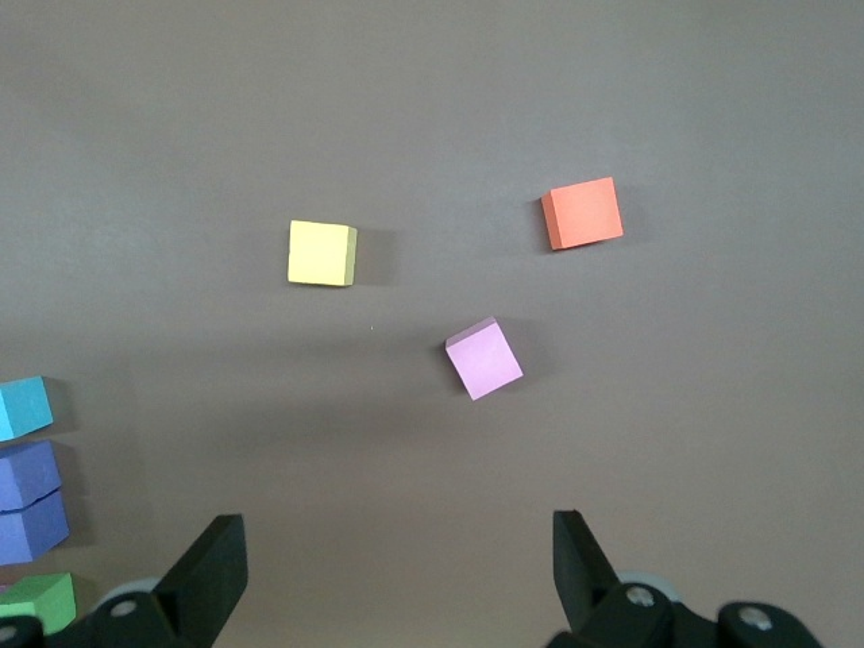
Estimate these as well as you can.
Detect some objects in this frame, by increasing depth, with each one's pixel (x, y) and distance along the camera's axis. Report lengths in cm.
- orange cube: [582, 213]; 51.4 cm
- yellow cube: [319, 253]; 53.1 cm
- purple cube: [481, 354]; 53.7 cm
- purple cube: [27, 533]; 58.4 cm
- light blue cube: [24, 409]; 59.3 cm
- purple cube: [29, 471]; 59.5 cm
- green cube: [50, 598]; 62.0 cm

